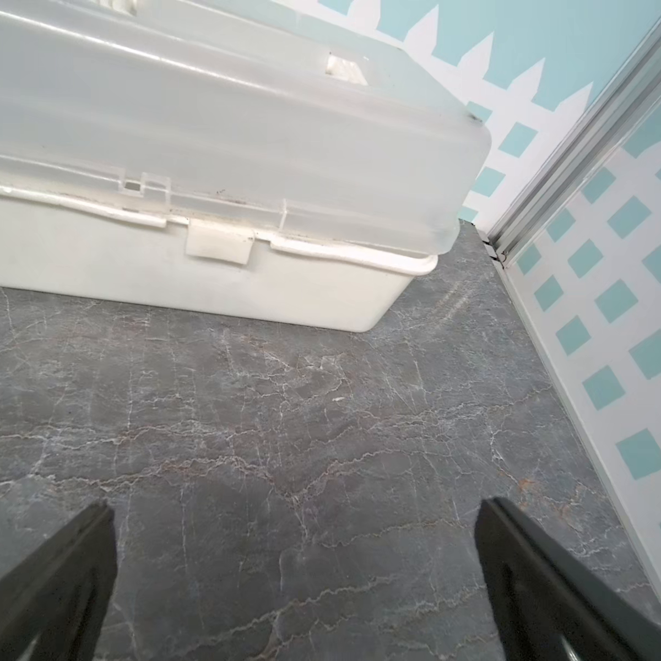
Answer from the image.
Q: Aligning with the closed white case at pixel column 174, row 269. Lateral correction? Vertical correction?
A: 7.0 cm to the left; 1.8 cm up
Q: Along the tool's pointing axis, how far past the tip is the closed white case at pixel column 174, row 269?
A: approx. 13.7 cm
